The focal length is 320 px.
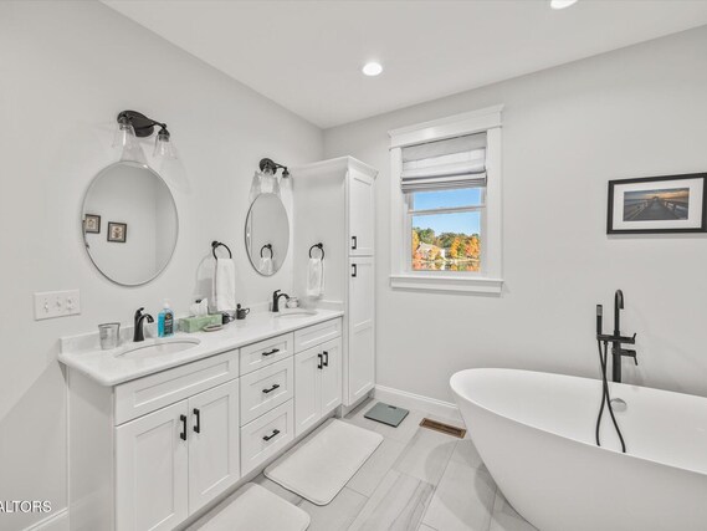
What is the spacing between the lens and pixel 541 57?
221 centimetres

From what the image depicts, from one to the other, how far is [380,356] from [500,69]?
2.50 meters

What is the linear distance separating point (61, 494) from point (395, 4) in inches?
117

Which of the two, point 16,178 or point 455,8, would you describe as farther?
point 455,8

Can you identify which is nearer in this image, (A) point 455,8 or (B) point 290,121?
(A) point 455,8

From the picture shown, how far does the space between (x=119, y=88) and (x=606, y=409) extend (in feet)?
11.1

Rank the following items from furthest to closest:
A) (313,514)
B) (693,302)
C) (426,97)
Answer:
(426,97), (693,302), (313,514)

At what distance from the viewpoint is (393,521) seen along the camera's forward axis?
5.51ft

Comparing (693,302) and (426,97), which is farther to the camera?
(426,97)

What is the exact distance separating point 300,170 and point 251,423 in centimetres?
205

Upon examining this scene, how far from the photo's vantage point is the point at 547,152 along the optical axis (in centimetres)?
236

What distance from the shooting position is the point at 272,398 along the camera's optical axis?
6.47ft

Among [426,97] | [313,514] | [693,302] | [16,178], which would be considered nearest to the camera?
[16,178]

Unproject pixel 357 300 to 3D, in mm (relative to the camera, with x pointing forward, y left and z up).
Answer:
(2771, -23, -302)

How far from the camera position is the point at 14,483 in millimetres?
1326

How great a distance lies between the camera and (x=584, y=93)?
2.25 m

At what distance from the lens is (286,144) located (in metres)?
2.87

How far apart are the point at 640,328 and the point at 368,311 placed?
1.87 metres

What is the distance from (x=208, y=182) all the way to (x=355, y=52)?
131cm

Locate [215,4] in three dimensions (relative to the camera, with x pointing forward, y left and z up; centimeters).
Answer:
(164, 73, 138)

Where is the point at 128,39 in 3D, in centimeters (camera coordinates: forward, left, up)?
(172, 127, 127)

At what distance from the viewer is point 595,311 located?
2218mm

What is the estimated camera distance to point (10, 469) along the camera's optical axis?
4.32 ft
